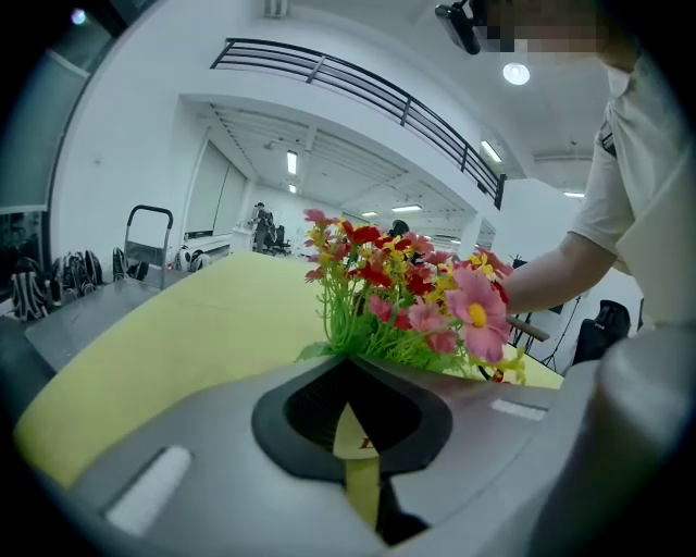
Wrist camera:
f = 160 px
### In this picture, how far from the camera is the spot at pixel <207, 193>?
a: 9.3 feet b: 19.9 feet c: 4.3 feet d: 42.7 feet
a

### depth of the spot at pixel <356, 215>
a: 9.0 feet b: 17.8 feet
b

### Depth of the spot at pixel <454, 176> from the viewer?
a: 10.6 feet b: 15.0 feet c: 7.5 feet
c

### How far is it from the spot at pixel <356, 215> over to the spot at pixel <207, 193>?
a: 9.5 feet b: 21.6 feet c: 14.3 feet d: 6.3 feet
c

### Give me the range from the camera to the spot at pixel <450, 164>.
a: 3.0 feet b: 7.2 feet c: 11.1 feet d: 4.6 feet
b

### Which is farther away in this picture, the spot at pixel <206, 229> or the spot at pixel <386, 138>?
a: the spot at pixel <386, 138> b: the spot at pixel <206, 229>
b

